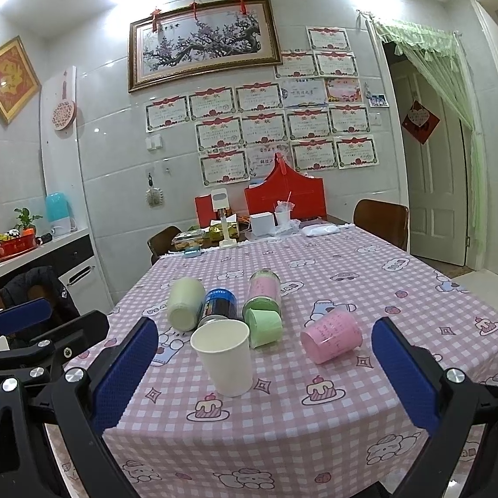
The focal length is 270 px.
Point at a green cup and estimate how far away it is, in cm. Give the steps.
Pixel: (264, 322)
Edge pixels: (260, 310), (268, 343)
Apparent span = √((268 − 260)² + (343 − 310)²) = 34 px
Actual span ≈ 5.3 cm
Distance from the camera = focal length × actual span ÷ apparent span = 270 × 5.3 ÷ 34 = 42.1 cm
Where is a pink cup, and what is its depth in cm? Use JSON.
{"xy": [334, 334], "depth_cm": 33.4}
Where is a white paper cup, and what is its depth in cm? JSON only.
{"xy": [220, 342], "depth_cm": 32.5}
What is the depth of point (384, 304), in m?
0.468
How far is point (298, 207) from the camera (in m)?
1.381
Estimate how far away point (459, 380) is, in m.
0.061
